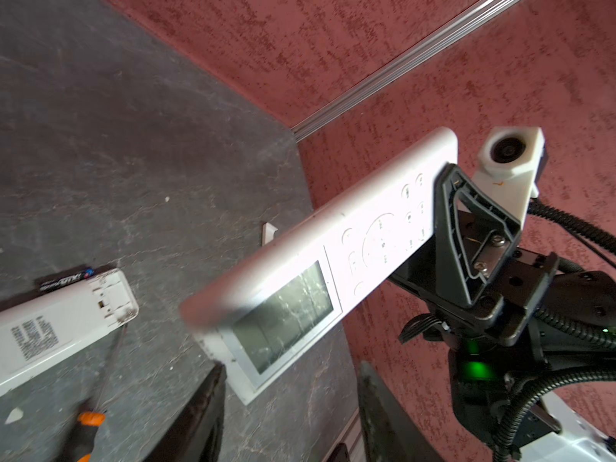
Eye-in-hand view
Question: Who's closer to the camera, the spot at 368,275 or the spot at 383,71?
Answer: the spot at 368,275

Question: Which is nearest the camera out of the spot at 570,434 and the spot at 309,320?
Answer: the spot at 309,320

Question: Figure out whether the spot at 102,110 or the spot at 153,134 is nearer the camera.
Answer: the spot at 102,110

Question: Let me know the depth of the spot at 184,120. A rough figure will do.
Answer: 17 inches

